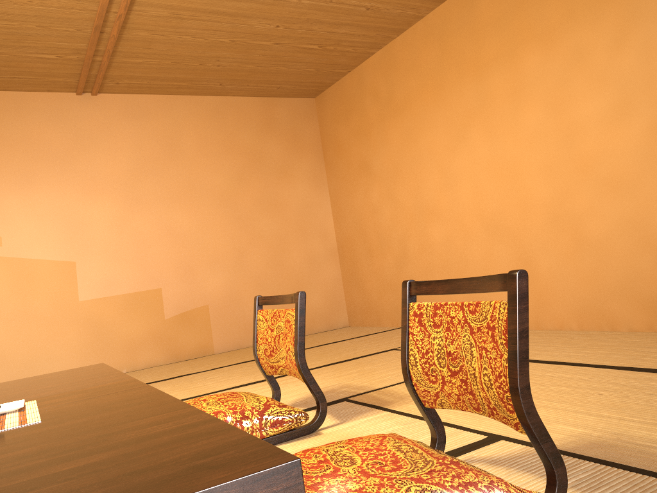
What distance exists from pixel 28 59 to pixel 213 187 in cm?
189

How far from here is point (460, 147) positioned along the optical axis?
4349 mm

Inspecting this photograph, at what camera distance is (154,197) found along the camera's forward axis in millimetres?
5254

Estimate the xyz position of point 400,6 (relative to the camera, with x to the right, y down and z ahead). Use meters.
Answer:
(0.54, -1.89, 4.27)

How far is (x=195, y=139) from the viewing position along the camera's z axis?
550 centimetres

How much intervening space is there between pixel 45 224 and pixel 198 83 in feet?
6.01

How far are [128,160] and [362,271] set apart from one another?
2.46 meters

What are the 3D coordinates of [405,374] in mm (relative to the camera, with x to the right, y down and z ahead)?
(219, 330, 1612)

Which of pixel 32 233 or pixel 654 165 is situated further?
pixel 32 233

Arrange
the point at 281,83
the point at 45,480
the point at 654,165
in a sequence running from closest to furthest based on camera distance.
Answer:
1. the point at 45,480
2. the point at 654,165
3. the point at 281,83

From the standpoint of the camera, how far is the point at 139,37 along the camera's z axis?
13.6ft

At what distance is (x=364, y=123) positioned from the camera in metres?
5.42

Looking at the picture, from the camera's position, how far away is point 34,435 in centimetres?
118

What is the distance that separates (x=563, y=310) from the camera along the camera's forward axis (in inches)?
146

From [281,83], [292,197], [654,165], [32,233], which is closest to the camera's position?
[654,165]

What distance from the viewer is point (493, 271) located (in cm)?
421

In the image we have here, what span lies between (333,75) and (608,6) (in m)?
2.83

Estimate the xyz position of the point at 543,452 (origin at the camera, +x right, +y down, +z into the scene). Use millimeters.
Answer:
(460, 415, 1214)

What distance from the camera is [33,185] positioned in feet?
15.7

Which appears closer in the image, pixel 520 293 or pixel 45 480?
pixel 45 480

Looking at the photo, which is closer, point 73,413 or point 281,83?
point 73,413

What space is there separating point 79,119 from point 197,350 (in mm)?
2321

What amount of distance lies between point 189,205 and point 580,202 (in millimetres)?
3451
